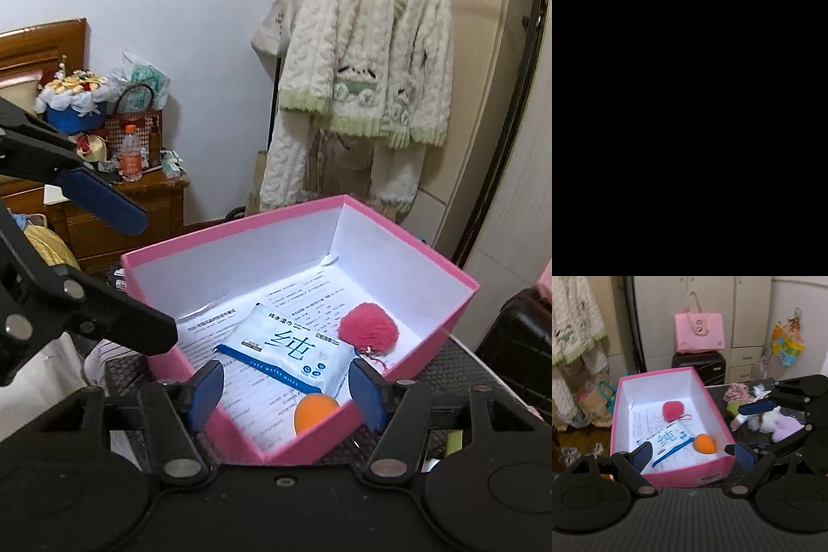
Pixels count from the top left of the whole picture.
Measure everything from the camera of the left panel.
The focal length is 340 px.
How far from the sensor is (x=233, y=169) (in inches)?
60.01

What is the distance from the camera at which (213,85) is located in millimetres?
1244

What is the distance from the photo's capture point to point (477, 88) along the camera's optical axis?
863 mm

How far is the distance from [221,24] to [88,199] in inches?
52.13

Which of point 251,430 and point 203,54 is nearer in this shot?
point 251,430

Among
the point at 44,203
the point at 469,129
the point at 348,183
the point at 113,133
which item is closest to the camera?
the point at 44,203

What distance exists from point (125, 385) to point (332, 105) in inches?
32.18

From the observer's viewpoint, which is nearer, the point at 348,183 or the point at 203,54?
the point at 203,54

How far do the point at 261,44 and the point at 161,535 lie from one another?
1.476m

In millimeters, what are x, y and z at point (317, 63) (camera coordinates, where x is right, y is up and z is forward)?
(97, 513, 726)

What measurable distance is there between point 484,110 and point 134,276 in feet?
3.720

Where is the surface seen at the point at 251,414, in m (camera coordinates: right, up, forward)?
(-0.023, -0.124, 0.298)

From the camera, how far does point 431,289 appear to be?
1.202 feet

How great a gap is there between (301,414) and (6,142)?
277 millimetres

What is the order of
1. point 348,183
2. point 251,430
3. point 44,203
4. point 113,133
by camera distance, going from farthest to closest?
point 348,183 → point 113,133 → point 44,203 → point 251,430

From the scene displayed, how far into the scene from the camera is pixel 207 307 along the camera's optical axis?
382 mm

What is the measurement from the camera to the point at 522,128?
0.726 metres

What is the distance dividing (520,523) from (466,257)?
3.706 ft

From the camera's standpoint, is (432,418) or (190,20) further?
(190,20)

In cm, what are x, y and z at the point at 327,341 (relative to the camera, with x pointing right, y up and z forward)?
(5.3, -6.8, 35.7)

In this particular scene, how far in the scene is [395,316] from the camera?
0.418 m

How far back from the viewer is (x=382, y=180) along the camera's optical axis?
117.5 cm

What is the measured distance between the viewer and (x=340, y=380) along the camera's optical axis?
1.072 feet
